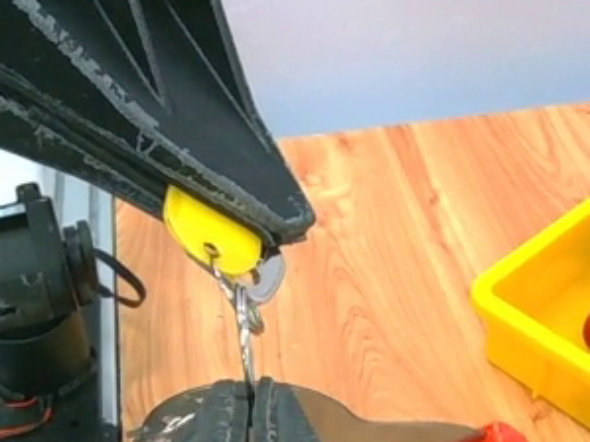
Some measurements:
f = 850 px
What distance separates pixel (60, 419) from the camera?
51.8 cm
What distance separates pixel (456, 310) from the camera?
59.9 cm
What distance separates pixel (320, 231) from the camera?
67.0 cm
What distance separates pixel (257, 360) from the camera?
56.6 cm
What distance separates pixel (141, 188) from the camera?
16.8 cm
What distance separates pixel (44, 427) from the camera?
51.3 cm
